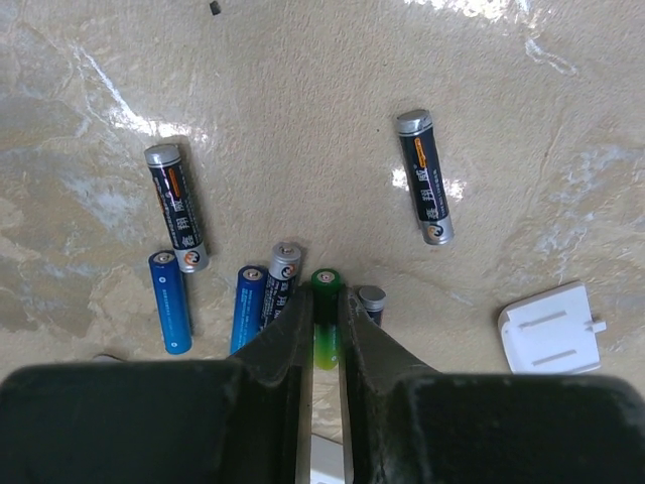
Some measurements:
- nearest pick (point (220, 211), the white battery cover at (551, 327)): Point (220, 211).
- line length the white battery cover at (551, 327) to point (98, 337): 18.4cm.
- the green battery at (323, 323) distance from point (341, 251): 2.7cm.
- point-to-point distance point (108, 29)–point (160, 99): 2.1cm.
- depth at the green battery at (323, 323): 14.3cm.
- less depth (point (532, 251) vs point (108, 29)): Point (108, 29).
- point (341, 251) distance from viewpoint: 14.1cm.
